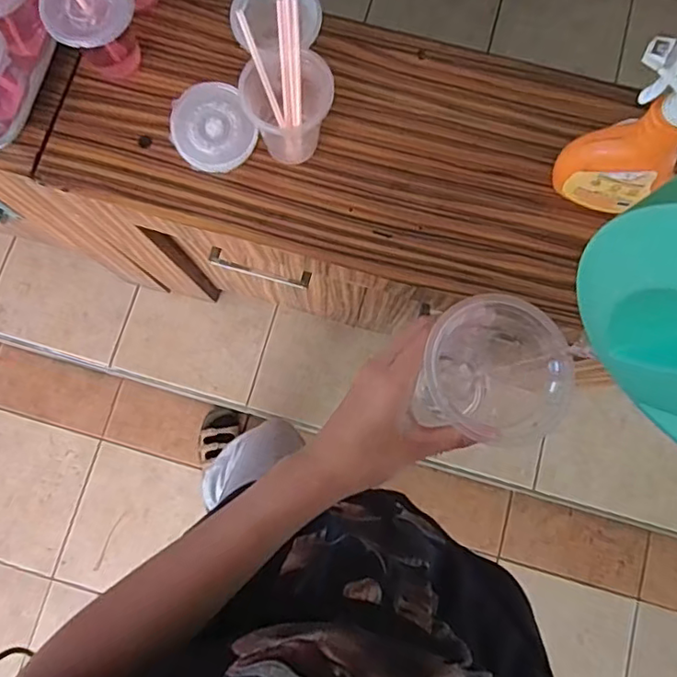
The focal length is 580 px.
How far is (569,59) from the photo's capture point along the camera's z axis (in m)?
1.31

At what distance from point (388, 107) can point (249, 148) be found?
0.17 meters

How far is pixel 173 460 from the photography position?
1249 mm

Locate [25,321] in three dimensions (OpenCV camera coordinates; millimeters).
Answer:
(-652, -37, 1191)

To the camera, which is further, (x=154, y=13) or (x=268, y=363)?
(x=268, y=363)

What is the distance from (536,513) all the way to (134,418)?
87.8 cm

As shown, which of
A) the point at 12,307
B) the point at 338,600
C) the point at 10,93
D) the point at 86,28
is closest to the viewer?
the point at 338,600

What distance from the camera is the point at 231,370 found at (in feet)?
3.90

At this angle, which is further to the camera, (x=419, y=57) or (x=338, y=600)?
(x=419, y=57)

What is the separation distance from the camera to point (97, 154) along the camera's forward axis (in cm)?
64.4

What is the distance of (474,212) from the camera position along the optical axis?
0.64m

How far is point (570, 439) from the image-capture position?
3.889 ft

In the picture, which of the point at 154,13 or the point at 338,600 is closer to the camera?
the point at 338,600

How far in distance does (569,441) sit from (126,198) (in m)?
0.96

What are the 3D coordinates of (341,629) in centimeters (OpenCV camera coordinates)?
(0.1, 15.1, 31.5)

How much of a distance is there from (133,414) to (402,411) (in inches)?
40.90

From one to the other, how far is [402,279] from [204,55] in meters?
0.35

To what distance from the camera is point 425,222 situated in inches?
25.57

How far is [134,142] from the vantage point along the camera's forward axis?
2.117ft

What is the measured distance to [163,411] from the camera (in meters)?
1.26

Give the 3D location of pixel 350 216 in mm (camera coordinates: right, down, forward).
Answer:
(14, -137, 643)

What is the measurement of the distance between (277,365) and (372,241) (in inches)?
24.04

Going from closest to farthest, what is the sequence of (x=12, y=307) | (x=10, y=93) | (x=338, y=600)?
(x=338, y=600), (x=10, y=93), (x=12, y=307)
